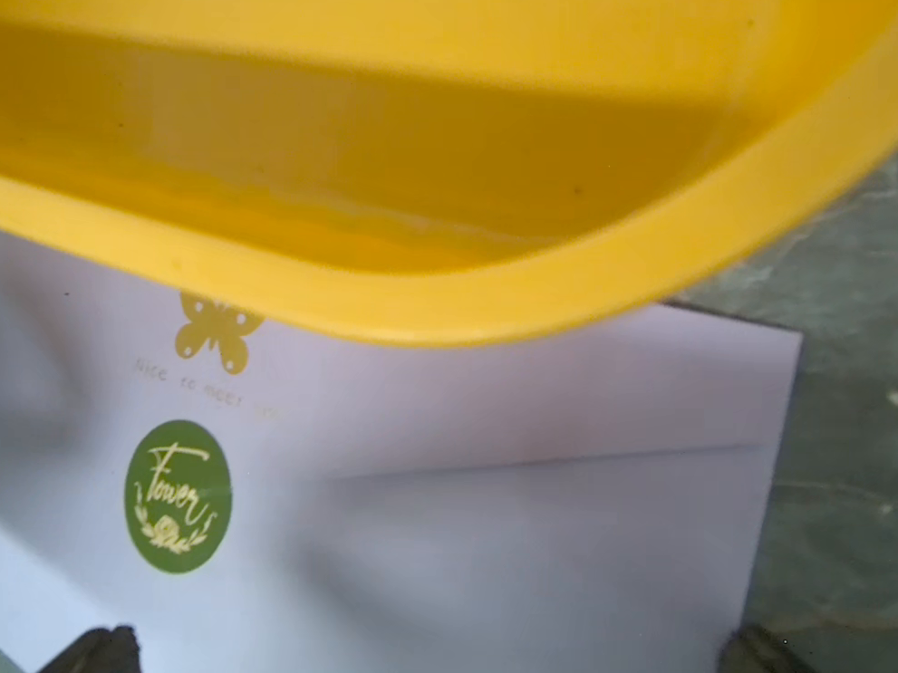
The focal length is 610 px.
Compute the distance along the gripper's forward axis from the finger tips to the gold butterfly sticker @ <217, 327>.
2.4 inches.
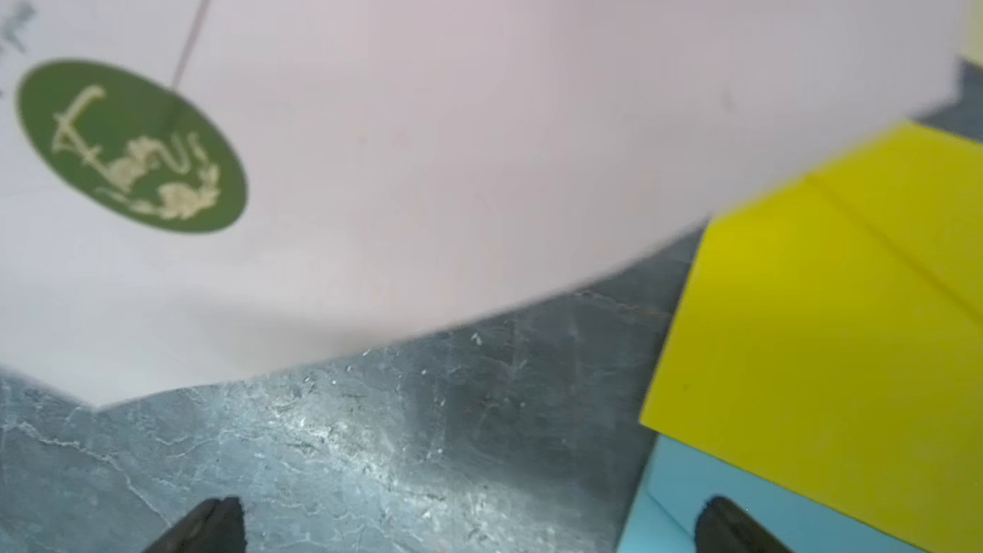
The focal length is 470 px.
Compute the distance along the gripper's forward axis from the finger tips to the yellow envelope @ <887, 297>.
2.4 inches.
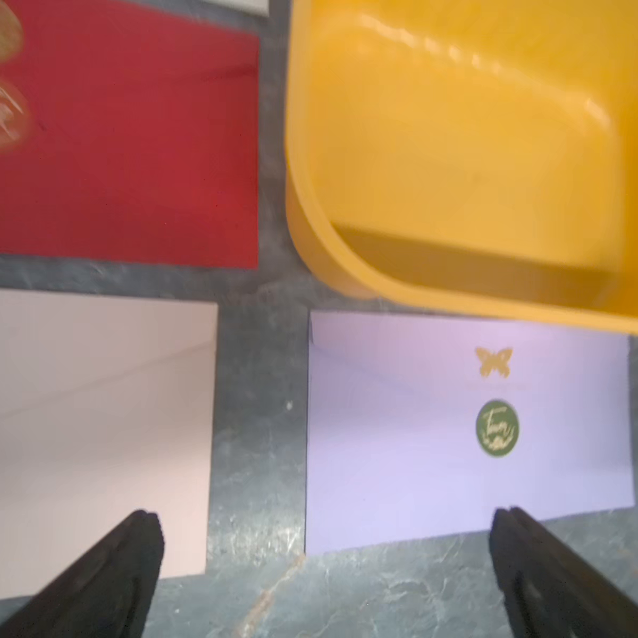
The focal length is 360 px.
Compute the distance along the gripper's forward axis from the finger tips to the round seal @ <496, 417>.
3.8 inches.
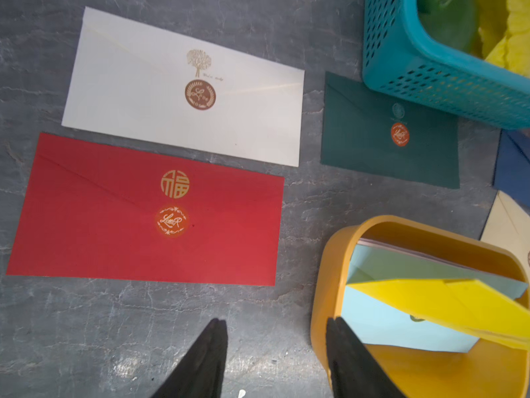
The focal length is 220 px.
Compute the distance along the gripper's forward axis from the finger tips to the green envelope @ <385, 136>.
9.0 inches.
